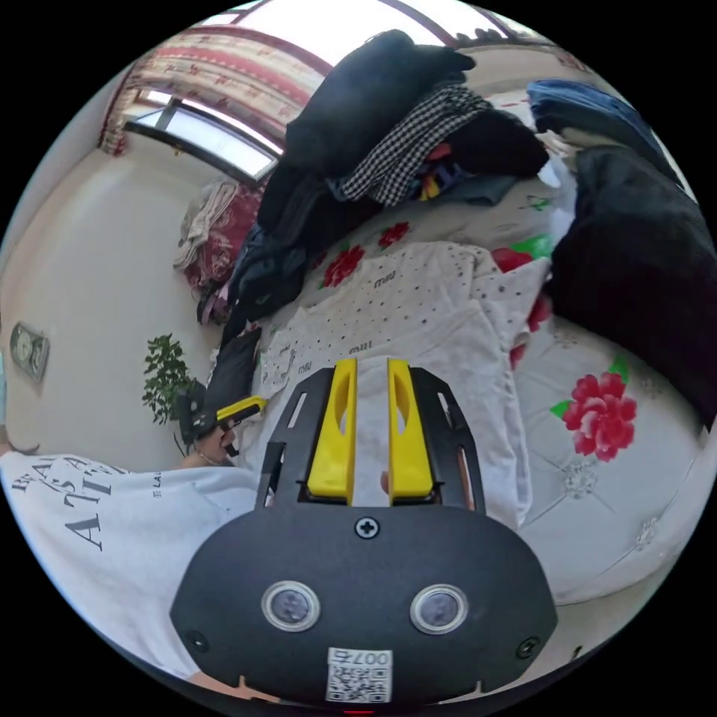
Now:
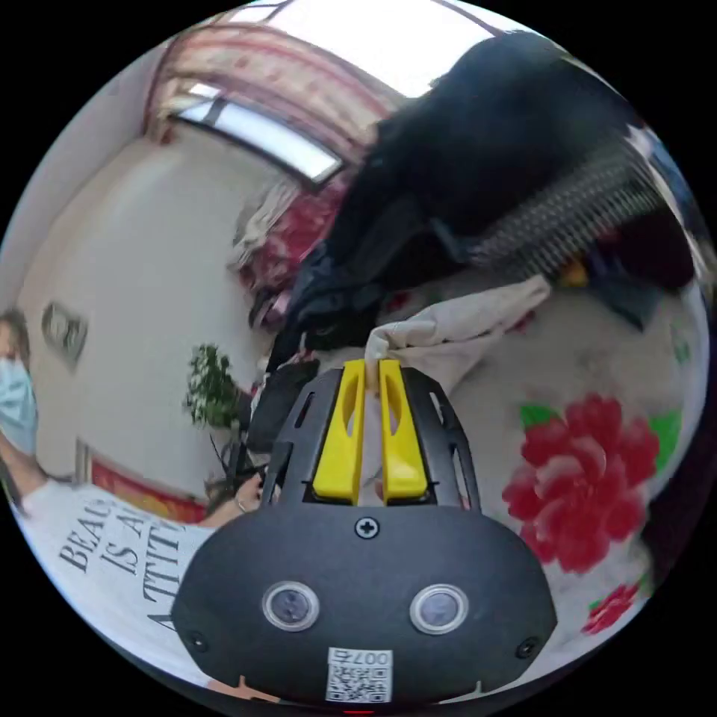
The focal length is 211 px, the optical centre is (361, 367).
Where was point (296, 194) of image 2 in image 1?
[236, 192]
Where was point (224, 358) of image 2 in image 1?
[177, 346]
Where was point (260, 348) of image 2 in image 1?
[210, 341]
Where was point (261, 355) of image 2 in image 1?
[212, 349]
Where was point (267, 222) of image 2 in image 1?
[210, 219]
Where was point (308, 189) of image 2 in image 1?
[247, 186]
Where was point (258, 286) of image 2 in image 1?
[204, 280]
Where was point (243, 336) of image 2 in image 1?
[193, 331]
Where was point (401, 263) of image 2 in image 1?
[315, 223]
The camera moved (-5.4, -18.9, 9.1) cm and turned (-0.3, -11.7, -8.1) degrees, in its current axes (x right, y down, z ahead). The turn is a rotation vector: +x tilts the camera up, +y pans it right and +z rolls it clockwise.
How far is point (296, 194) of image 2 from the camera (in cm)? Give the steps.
Match in image 1: (236, 192)
Lens distortion: too large to triangulate
Depth: about 100.6 cm
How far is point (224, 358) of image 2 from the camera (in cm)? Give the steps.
Match in image 1: (177, 346)
Lens distortion: too large to triangulate
Depth: about 87.6 cm
